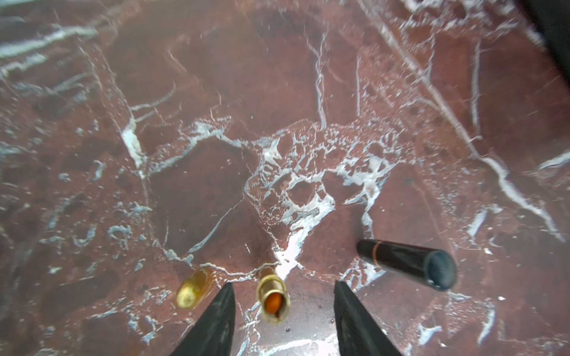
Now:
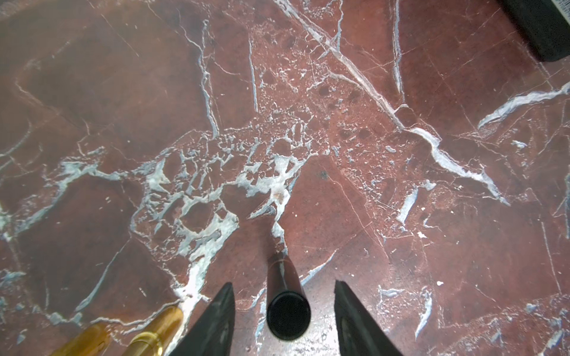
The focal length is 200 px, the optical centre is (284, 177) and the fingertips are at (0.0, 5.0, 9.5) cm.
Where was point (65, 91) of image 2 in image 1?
[206, 65]
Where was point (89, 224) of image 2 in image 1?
[211, 179]
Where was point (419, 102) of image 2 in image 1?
[491, 137]
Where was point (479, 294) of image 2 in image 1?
[535, 317]
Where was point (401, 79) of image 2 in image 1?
[477, 115]
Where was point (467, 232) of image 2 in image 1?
[527, 258]
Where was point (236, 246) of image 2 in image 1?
[330, 226]
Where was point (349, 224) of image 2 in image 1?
[427, 227]
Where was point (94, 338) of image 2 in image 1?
[205, 280]
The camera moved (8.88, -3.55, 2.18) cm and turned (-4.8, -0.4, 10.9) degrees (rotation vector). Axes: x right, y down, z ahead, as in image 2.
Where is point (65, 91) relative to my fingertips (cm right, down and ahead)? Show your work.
In image 1: (206, 65)
Lens distortion: small
Without the rotation = (206, 65) rotated by (4.8, 0.4, -10.9) degrees = (182, 60)
Disparity in x = 182 - 65 = 117 px
Pixels from centre = 182 - 284 = -102 px
Depth = (focal length * move right - pixels from centre * move ahead) / disparity = (200 * 8.88 - (-102) * 2.18) / 117 = (1776 - (-222.36)) / 117 = 1998.36 / 117 = 17.1 cm
Right of the camera ~ -18.8 cm
Down from the camera ~ -6.9 cm
From the fingertips = (right, down, depth) - fingertips = (-18.8, -6.9, 17.1) - (0.0, 5.0, 9.5) = (-18.8, -11.9, 7.6) cm
Between the fingers? no
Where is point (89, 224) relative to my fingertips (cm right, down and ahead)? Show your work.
In image 1: (211, 179)
Lens distortion: small
Without the rotation = (211, 179) rotated by (4.8, 0.4, -10.9) degrees = (213, 176)
Disparity in x = 213 - 89 = 124 px
Pixels from centre = 213 - 284 = -71 px
Depth = (focal length * move right - pixels from centre * move ahead) / disparity = (200 * 8.88 - (-71) * 2.18) / 124 = (1776 - (-154.78)) / 124 = 1930.78 / 124 = 15.6 cm
Right of the camera ~ -15.3 cm
Down from the camera ~ 3.5 cm
From the fingertips = (right, down, depth) - fingertips = (-15.3, 3.5, 15.6) - (0.0, 5.0, 9.5) = (-15.3, -1.5, 6.1) cm
Between the fingers? no
